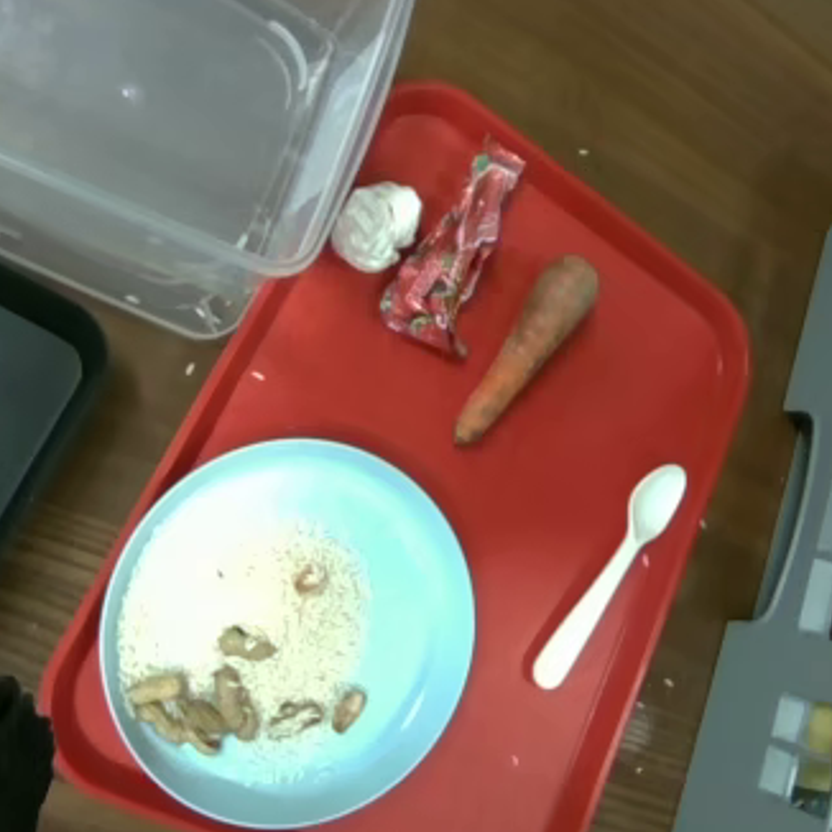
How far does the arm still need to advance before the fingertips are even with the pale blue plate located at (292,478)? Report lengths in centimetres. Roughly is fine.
The fingertips would draw even with the pale blue plate located at (292,478) after a forward move of 29 cm.
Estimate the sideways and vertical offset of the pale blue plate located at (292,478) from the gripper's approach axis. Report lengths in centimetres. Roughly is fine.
The alignment correction needed for the pale blue plate located at (292,478) in gripper coordinates is 8 cm to the left and 13 cm down.
